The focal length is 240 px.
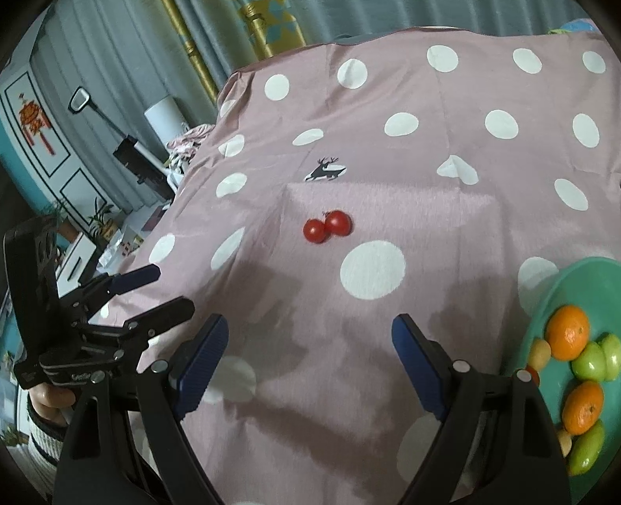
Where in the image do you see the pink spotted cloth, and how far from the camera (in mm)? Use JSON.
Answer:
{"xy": [429, 184], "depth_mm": 249}

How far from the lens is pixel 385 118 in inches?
15.99

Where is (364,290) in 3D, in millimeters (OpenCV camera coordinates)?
(52, 37, 228)

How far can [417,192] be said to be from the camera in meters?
0.24

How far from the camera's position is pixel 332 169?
36.3 cm

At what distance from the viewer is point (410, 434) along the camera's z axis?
0.12m

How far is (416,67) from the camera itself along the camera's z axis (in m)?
0.34

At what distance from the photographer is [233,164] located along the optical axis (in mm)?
503

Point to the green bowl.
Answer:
[547, 307]

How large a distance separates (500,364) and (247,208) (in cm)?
35.8

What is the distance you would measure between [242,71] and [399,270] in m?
0.61

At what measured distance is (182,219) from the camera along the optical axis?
0.43 metres

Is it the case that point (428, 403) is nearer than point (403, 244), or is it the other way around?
point (428, 403)

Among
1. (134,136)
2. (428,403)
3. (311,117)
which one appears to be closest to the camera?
(428,403)

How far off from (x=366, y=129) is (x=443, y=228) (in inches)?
11.54

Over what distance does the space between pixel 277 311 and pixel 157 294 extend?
0.713 ft

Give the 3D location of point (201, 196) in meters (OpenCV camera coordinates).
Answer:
(-0.228, -0.117, 0.461)

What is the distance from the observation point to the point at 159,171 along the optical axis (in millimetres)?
1154

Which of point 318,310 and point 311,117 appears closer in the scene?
point 318,310
